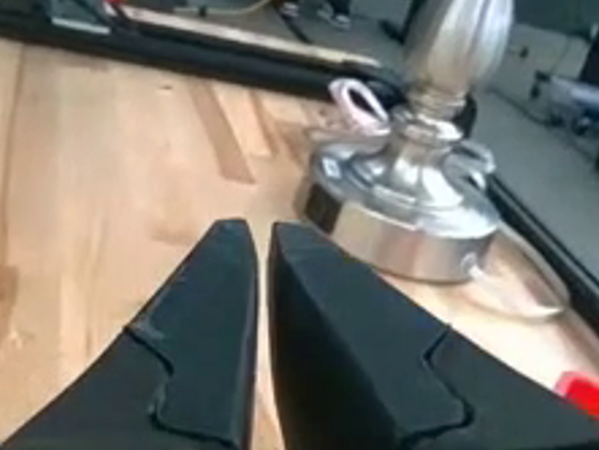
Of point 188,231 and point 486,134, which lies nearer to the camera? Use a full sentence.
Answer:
Between point 188,231 and point 486,134, the one that comes first in depth is point 188,231.
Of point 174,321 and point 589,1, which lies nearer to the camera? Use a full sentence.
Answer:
Between point 174,321 and point 589,1, the one that comes first in depth is point 174,321.
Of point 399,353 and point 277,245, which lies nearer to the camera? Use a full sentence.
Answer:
Between point 399,353 and point 277,245, the one that comes first in depth is point 399,353.
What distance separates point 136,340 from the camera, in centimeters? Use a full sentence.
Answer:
The picture puts point 136,340 at a depth of 7.5 cm.
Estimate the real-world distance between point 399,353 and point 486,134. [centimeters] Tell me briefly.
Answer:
Straight-line distance, point 399,353 to point 486,134: 391.2 cm.
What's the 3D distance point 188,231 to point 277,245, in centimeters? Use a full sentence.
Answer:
A straight line from point 188,231 to point 277,245 would be 41.4 cm long.
